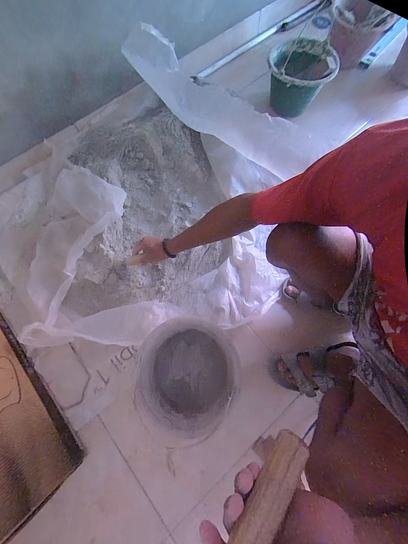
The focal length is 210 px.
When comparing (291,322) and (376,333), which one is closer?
(376,333)

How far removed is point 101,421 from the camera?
0.580 meters

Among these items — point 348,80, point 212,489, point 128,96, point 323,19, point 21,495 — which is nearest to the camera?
point 21,495

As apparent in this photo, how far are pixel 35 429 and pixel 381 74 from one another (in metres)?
1.755

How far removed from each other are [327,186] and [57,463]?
2.632ft

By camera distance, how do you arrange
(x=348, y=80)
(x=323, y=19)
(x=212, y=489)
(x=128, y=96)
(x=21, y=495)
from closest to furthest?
(x=21, y=495), (x=212, y=489), (x=128, y=96), (x=348, y=80), (x=323, y=19)

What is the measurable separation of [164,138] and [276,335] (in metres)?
0.785

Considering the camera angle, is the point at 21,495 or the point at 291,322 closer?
the point at 21,495

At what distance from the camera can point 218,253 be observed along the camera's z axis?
2.297ft

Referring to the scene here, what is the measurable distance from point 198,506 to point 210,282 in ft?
1.879

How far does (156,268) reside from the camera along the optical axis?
27.43 inches

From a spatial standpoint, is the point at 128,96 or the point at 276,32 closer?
the point at 128,96

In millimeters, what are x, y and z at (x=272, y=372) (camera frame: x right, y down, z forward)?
(199, 294, 611)

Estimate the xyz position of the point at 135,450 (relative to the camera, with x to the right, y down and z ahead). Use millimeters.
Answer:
(-184, 479, 562)

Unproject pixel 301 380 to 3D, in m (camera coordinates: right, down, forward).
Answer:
(0.269, 0.302, 0.582)

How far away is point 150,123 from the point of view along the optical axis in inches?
31.82

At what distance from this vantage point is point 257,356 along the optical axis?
2.073 feet

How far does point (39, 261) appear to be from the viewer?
659 millimetres

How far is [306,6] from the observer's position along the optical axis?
1003 mm

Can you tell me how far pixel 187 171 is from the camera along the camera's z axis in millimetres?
765

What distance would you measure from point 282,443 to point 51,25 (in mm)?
1066

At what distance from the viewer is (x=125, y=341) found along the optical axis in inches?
21.99

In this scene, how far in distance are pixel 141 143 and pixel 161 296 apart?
52.3 centimetres
